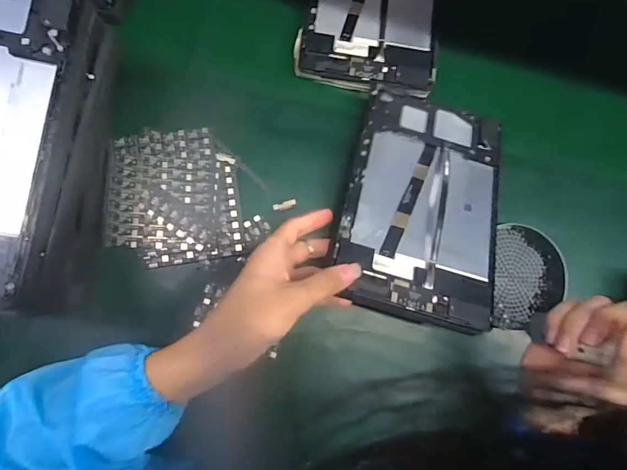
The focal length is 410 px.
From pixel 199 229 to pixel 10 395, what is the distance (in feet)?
0.662

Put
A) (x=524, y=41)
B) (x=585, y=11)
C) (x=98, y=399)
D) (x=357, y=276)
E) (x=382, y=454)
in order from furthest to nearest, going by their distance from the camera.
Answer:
(x=524, y=41), (x=585, y=11), (x=382, y=454), (x=357, y=276), (x=98, y=399)

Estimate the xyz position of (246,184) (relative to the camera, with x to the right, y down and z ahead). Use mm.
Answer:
(-72, -54, 437)

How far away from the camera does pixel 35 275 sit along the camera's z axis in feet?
1.034

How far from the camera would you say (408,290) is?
0.351 m

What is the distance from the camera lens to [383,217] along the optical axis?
38.2 cm

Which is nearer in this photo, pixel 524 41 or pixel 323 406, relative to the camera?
pixel 323 406

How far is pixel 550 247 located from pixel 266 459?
42.2cm

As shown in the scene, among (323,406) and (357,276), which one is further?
(323,406)

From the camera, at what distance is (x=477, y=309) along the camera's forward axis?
35.1cm

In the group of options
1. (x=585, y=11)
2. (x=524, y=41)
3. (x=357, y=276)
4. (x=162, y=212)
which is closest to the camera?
(x=357, y=276)

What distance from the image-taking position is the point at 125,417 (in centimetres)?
29.1

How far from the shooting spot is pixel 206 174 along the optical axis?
0.429 m

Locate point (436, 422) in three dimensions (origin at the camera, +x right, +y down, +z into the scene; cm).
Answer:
(15.9, 24.2, 52.3)

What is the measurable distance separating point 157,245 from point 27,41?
200mm

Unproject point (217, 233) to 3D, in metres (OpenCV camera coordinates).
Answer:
(-0.101, -0.001, 0.426)

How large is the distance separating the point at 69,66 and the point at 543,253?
483mm

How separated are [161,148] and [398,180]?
0.252m

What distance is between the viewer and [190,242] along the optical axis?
417 millimetres

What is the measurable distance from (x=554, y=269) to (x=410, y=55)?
11.24 inches

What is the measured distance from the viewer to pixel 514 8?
997 millimetres

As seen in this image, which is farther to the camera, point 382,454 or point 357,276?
point 382,454

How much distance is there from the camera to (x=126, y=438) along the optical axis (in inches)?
11.49
